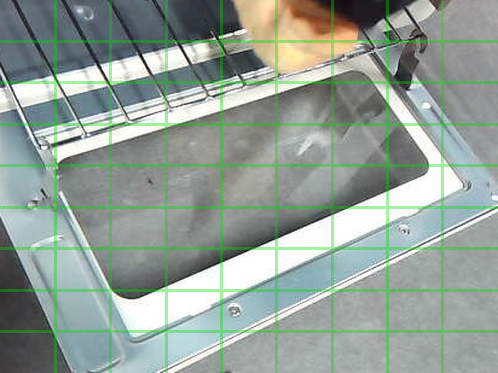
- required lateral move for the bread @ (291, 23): right
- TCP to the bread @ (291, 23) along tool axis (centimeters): 16.7
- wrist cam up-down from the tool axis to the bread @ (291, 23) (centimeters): 8.5 up
